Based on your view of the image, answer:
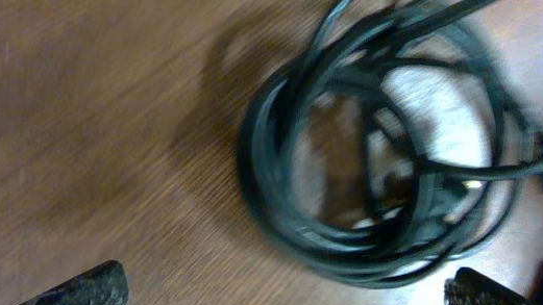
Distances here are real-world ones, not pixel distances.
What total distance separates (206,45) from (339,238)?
9.7 cm

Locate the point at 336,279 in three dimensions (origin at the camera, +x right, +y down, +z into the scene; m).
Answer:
(0.030, 0.059, 0.153)

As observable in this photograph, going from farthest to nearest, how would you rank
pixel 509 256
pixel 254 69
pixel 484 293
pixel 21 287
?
pixel 509 256 → pixel 254 69 → pixel 21 287 → pixel 484 293

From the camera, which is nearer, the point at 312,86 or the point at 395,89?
the point at 312,86

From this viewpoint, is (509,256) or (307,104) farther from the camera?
(509,256)

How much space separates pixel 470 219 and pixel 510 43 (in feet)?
0.452

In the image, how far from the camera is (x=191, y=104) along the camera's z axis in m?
0.140

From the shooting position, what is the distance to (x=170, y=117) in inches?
5.41

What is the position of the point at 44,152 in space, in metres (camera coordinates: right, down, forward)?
(-0.078, 0.000, 0.122)

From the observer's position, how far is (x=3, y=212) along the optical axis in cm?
11.7

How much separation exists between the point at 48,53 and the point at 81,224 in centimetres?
6.1

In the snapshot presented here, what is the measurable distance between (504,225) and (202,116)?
0.199 m

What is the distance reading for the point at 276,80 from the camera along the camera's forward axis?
0.435 feet

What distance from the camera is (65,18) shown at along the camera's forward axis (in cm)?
12.7

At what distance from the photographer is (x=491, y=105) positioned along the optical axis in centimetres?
19.8

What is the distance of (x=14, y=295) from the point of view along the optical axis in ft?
0.382

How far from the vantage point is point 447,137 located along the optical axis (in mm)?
191

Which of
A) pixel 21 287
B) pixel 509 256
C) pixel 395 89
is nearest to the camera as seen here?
pixel 21 287

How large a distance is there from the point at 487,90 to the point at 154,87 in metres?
0.185

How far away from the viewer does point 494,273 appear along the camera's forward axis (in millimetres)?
200

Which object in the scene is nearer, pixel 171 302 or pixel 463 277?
pixel 463 277

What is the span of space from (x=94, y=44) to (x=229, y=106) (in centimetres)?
5.4

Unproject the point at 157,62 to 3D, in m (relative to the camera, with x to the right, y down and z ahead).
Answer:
(-0.044, -0.035, 0.137)
